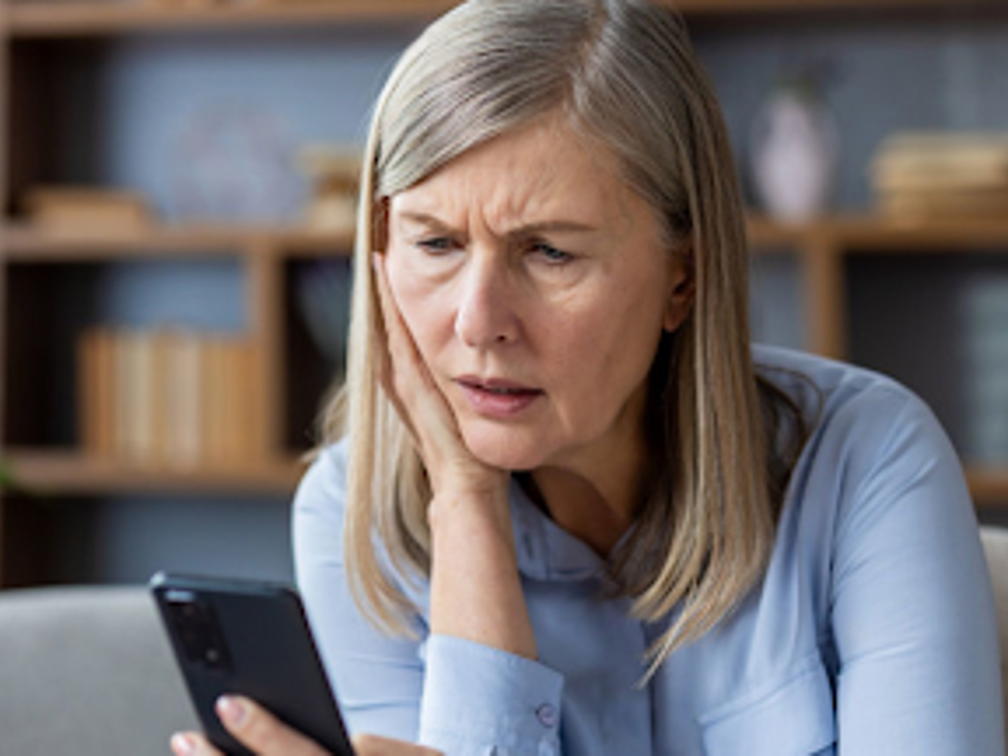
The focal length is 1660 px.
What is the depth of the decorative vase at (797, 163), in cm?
305.5
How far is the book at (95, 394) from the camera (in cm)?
331.2
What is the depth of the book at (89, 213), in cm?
328.9
